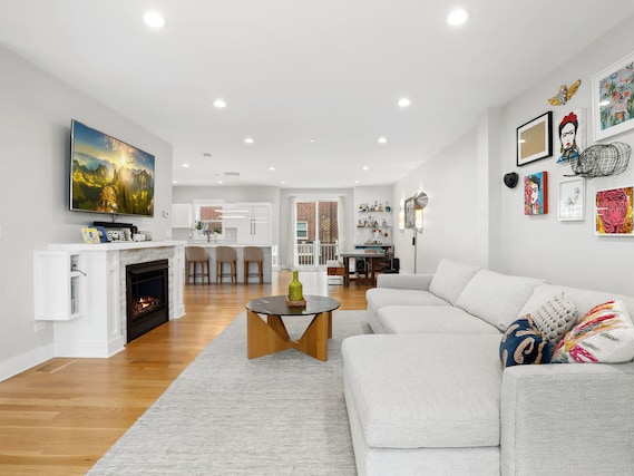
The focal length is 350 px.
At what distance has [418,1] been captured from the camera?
215cm

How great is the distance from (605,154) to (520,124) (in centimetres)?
131

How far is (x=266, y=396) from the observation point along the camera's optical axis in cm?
244

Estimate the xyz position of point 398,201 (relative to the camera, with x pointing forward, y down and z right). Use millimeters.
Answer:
(9670, -1014, 2245)

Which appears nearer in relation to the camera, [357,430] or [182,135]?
[357,430]

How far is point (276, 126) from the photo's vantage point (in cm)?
465

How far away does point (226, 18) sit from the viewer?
2.33 metres

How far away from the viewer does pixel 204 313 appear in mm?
5021

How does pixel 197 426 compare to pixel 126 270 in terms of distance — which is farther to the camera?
pixel 126 270

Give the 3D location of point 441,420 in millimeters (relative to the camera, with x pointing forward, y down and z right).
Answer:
(1342, 700, 478)

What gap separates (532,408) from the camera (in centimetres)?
131

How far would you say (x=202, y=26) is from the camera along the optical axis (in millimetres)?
2413

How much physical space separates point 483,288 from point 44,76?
425 centimetres

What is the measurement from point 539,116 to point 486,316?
6.35 feet

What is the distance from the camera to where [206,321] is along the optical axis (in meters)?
4.59

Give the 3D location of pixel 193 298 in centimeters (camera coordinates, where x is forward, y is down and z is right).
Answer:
(624, 107, -219)

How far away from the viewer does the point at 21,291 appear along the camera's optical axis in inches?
115

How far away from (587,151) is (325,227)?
8748 millimetres

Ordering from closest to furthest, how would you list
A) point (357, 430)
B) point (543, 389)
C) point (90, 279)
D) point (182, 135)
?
point (543, 389), point (357, 430), point (90, 279), point (182, 135)

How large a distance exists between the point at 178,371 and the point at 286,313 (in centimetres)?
101

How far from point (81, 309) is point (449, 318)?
3236 millimetres

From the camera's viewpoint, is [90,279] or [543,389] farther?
[90,279]

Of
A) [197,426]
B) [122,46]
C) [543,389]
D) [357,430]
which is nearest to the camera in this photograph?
[543,389]
